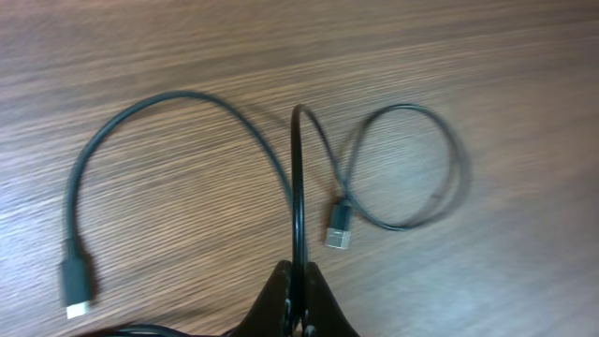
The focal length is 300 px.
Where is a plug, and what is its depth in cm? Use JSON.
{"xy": [338, 232], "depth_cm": 20.6}
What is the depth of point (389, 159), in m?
0.23
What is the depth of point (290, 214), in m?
0.20
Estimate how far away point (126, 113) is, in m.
0.17
